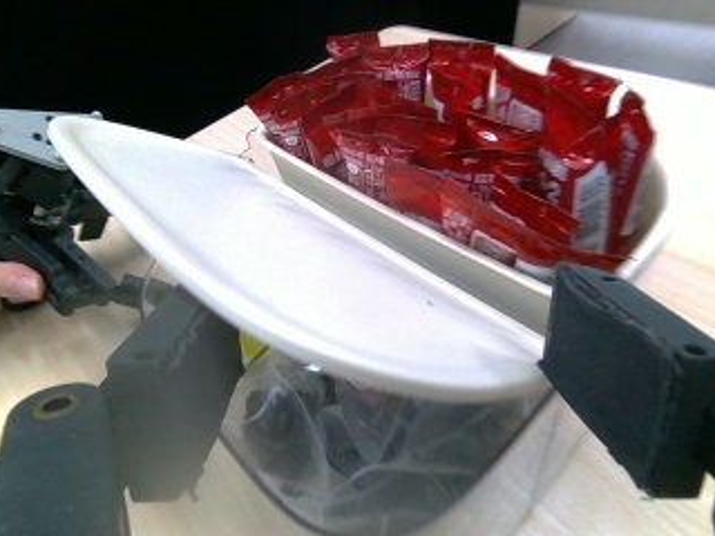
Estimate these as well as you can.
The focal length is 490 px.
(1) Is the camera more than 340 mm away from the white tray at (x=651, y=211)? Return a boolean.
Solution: False
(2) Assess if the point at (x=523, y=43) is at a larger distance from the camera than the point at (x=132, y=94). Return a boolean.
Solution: True
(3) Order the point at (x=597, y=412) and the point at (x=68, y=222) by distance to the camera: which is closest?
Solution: The point at (x=597, y=412).
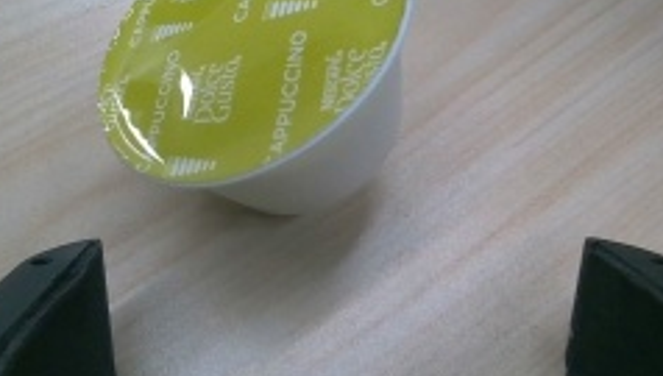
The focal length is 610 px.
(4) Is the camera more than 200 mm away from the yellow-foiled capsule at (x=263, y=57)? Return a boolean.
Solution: False
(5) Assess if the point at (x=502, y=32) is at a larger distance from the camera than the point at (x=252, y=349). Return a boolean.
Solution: True
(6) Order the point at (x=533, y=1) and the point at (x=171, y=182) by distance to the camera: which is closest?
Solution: The point at (x=171, y=182).
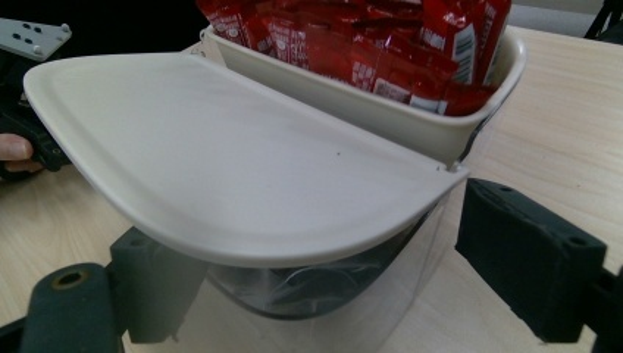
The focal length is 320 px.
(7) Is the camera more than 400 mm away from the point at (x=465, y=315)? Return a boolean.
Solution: False
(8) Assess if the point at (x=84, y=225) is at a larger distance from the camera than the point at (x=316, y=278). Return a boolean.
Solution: True
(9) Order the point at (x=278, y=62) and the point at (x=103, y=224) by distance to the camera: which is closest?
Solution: The point at (x=278, y=62).
